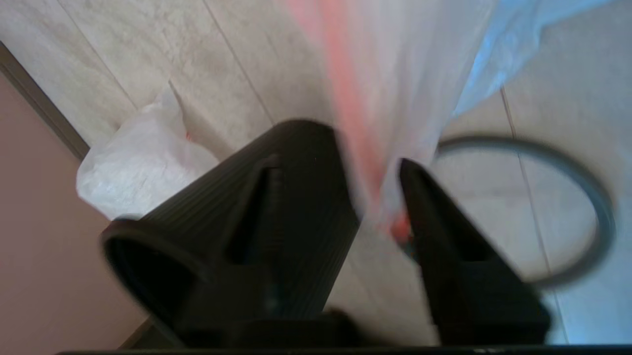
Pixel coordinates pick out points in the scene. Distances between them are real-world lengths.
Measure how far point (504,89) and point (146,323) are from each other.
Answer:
Roughly 1.003 m
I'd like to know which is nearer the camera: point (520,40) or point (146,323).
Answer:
Point (520,40)
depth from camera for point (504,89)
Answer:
Roughly 0.319 m
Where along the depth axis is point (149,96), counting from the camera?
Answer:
Roughly 0.607 m
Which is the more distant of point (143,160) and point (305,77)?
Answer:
Point (143,160)
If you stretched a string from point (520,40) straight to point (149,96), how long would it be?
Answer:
Roughly 0.609 m
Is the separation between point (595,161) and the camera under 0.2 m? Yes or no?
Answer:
No
